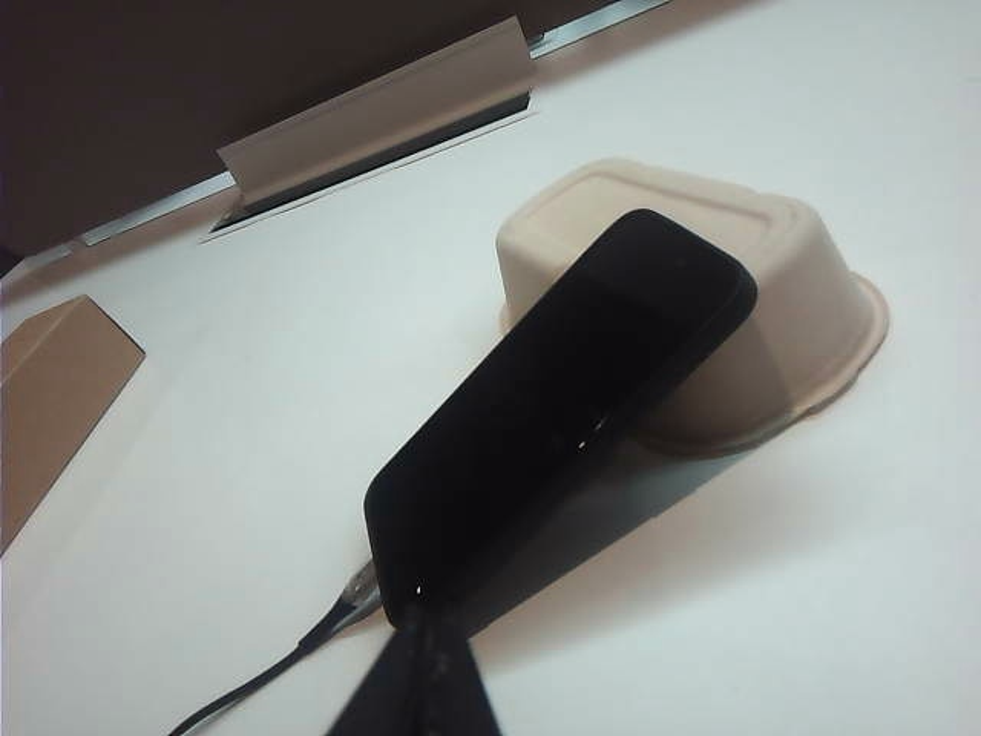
Figure out the length of the phone at <652, 298>. 164 mm
What's the spatial distance between the cardboard box at <69, 359> and the phone at <652, 298>? 452 mm
